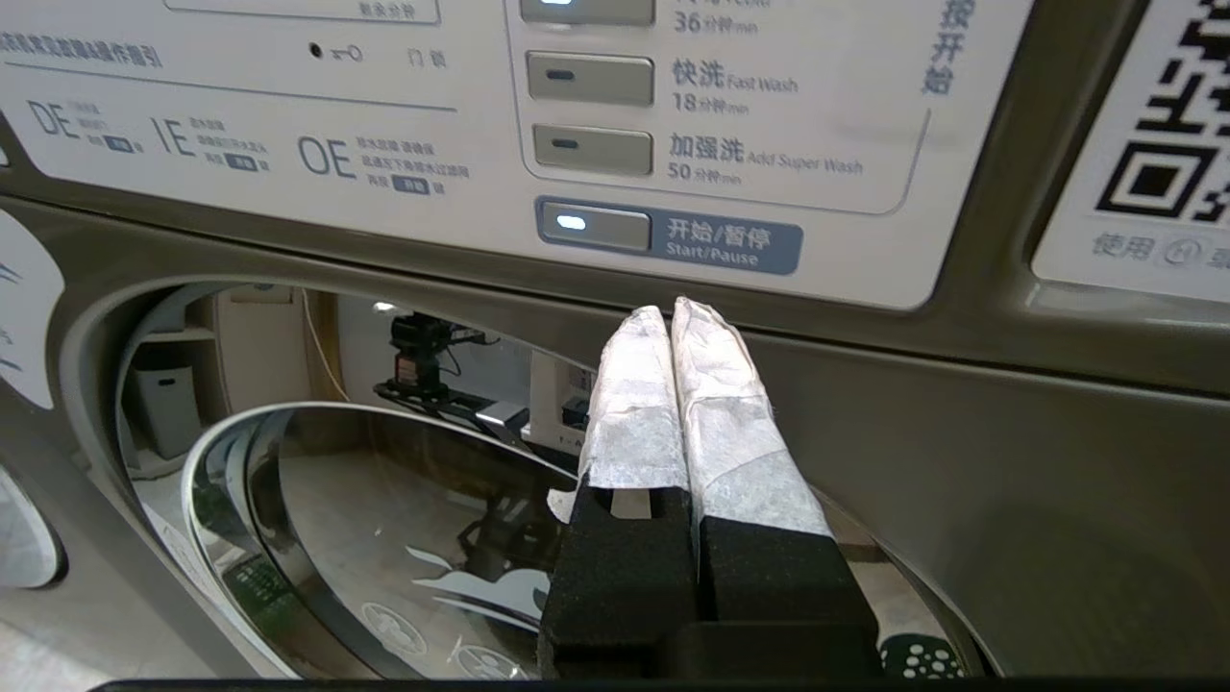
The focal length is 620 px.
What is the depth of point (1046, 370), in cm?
15.5
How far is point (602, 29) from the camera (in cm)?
13.1
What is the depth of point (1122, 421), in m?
0.158
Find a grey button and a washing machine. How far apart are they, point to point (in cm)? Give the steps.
Grey button: at (603, 150), depth ≈ 14.8 cm
Washing machine: at (331, 185), depth ≈ 17.6 cm
Difference across the image ≈ 7.8 cm
Depth difference = 17.6 - 14.8 = 2.8 cm
Total distance = sqrt(difference across the image^2 + depth difference^2) = sqrt(7.8^2 + 2.8^2) = 8.3 cm
